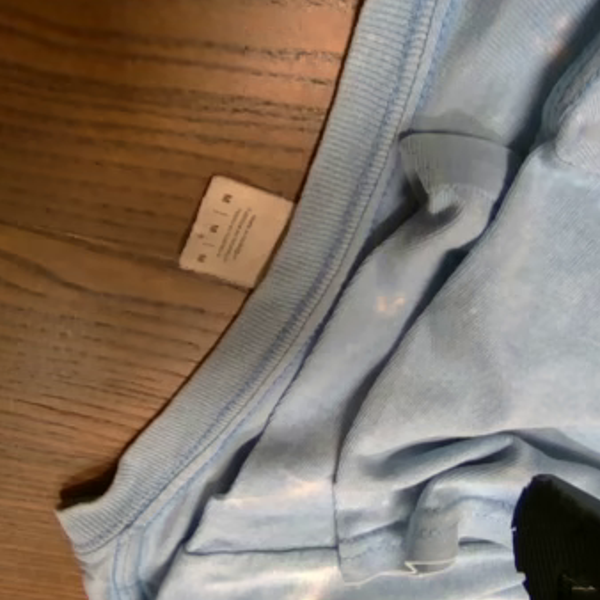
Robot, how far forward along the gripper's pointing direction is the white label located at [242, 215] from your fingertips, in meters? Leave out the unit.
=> 0.073
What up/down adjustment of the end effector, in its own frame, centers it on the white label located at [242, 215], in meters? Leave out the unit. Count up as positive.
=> 0.023
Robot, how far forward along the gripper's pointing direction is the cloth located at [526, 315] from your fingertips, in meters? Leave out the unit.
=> 0.072
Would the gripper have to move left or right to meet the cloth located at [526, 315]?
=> right
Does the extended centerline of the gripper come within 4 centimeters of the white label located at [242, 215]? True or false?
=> true
